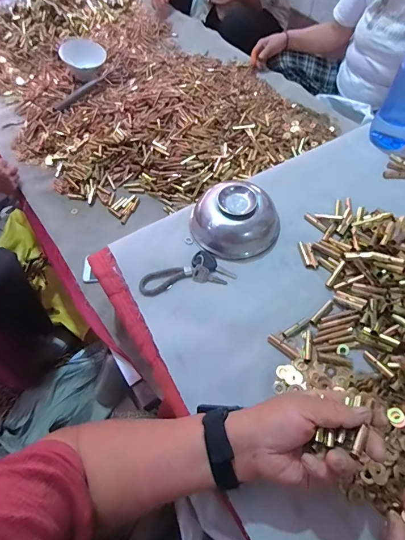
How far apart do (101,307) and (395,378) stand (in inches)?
21.07

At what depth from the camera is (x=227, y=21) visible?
1472 mm

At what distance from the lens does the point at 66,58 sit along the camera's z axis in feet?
3.719

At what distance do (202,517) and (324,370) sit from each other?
0.751 ft

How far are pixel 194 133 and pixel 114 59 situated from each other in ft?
1.816

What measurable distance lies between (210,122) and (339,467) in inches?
34.74

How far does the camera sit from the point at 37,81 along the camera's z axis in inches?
46.73

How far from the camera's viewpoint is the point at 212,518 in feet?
1.376

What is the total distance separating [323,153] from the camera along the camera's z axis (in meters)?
0.647

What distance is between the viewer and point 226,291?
50.5cm

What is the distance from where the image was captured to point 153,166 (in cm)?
90.4

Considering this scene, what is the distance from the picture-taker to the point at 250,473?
0.324 m

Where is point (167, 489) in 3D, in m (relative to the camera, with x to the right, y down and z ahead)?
(-0.034, 0.214, 0.338)

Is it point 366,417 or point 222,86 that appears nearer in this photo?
point 366,417

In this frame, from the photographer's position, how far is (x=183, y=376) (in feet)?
1.422

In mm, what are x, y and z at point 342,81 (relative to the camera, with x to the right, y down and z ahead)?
(494, -662, 1216)

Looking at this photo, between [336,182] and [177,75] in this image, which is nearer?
[336,182]

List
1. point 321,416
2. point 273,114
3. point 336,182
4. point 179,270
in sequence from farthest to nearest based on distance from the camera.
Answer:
point 273,114, point 336,182, point 179,270, point 321,416

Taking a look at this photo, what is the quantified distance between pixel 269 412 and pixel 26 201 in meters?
0.836

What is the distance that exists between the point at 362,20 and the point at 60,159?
1.017 metres

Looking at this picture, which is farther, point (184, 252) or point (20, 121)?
point (20, 121)

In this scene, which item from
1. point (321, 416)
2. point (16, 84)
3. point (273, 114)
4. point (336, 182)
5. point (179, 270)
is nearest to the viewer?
point (321, 416)

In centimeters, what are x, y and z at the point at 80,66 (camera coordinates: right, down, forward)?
(-40.1, -67.1, 113.9)
